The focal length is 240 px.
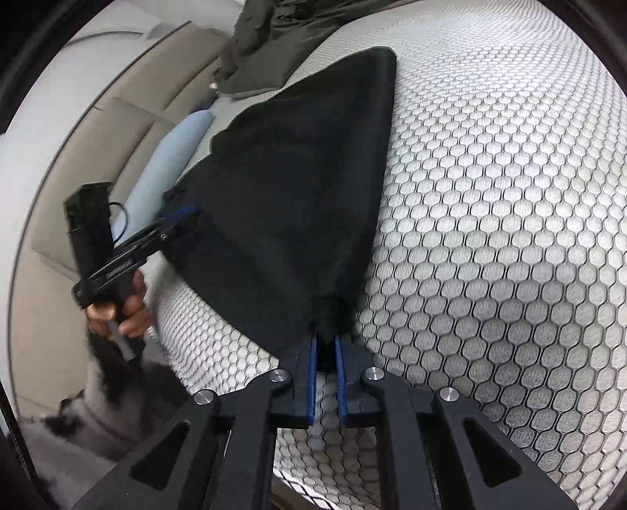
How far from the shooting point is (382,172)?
0.495 feet

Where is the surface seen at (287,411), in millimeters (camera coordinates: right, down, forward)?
(-11, 47, 67)

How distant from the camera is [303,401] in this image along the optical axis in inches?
2.84

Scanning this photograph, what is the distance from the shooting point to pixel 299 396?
0.075 meters

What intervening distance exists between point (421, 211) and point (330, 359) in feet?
0.312

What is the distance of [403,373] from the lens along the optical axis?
10.4cm

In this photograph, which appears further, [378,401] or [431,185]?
[431,185]

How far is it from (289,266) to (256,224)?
55mm

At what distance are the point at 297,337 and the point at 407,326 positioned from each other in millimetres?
65

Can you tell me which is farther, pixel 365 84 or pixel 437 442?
pixel 365 84

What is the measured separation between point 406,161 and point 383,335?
113 mm

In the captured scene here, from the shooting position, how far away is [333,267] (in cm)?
14.0

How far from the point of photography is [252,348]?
0.523ft

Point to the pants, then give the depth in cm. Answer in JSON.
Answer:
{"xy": [298, 188], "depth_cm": 18.0}

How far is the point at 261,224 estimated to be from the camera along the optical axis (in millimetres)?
188

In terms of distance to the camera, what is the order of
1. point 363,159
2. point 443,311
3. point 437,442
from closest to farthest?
point 437,442 < point 443,311 < point 363,159

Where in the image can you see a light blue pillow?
(169, 157)

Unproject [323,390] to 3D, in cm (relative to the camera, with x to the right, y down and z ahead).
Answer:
(0.1, 6.6, 11.8)

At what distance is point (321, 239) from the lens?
0.503ft
